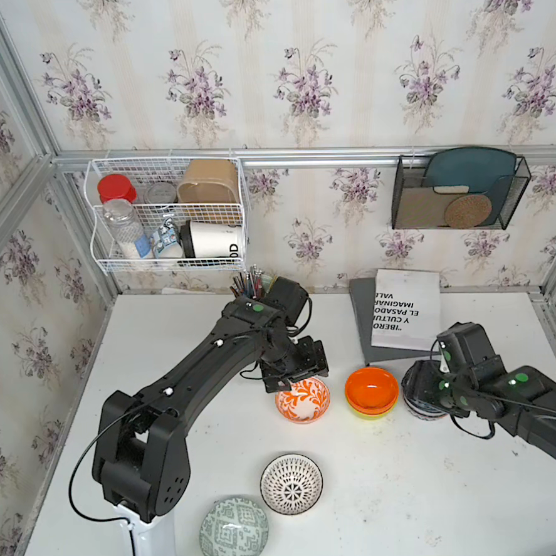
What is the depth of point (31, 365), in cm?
92.8
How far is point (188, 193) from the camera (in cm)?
91.3
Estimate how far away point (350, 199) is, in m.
1.08
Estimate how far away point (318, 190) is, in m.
1.06
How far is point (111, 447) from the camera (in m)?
0.50
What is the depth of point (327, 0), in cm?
78.9
